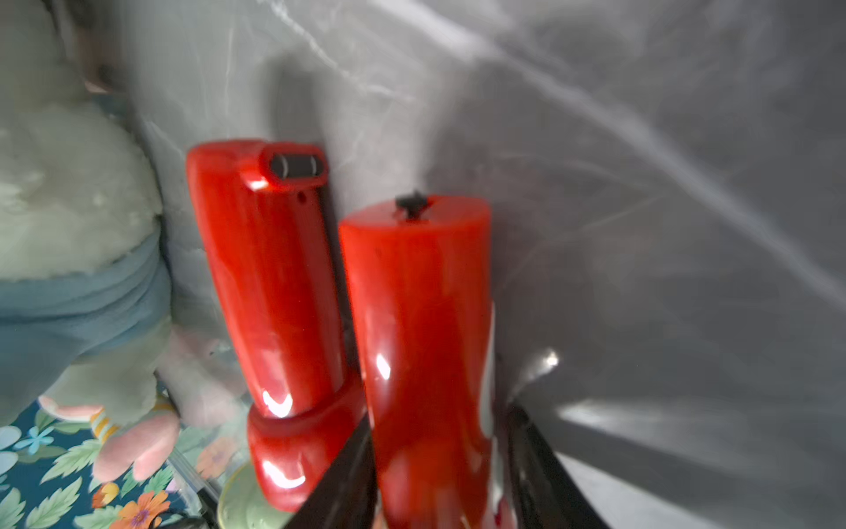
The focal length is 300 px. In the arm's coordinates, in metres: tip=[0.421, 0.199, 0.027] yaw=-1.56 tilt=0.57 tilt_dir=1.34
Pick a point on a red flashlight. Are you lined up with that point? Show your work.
Red flashlight: at (275, 283)
Spot straight below the gripper: (438, 426)
Offset right in the picture: about -0.049 m
Offset up in the picture: about 0.042 m
Picture right, in the arm's axes = (cos(yaw), sin(yaw)) = (cos(-1.56), sin(-1.56)) = (0.011, -1.000)
Picture up, in the arm's axes = (-sin(yaw), cos(yaw)) = (1.000, 0.011)
Move = offset right * picture right + offset up * picture up = -0.049 * (0.011, -1.000) + 0.042 * (1.000, 0.011) = (0.041, 0.049) m
Goal = tip + move = (0.421, 0.199) + (0.041, 0.049) = (0.462, 0.248) m
Length of the move = sqrt(0.041^2 + 0.049^2) = 0.064 m
Lined up (within 0.02 m)? 0.064 >= 0.02, so no
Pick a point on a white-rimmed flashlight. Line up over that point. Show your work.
White-rimmed flashlight: at (426, 320)
Spot straight below the gripper: (438, 426)
Offset right in the picture: about 0.010 m (measured parallel to the ground, though from here the point appears left of the landing spot)
Offset up in the picture: about 0.049 m
Picture right, in the arm's axes = (cos(yaw), sin(yaw)) = (cos(-1.56), sin(-1.56)) = (0.011, -1.000)
Picture up, in the arm's axes = (-sin(yaw), cos(yaw)) = (1.000, 0.011)
Move = offset right * picture right + offset up * picture up = 0.010 * (0.011, -1.000) + 0.049 * (1.000, 0.011) = (0.049, -0.009) m
Goal = tip + move = (0.421, 0.199) + (0.049, -0.009) = (0.470, 0.190) m
Length of the move = sqrt(0.049^2 + (-0.009)^2) = 0.050 m
Lined up to begin with (within 0.02 m)? 0.050 >= 0.02, so no
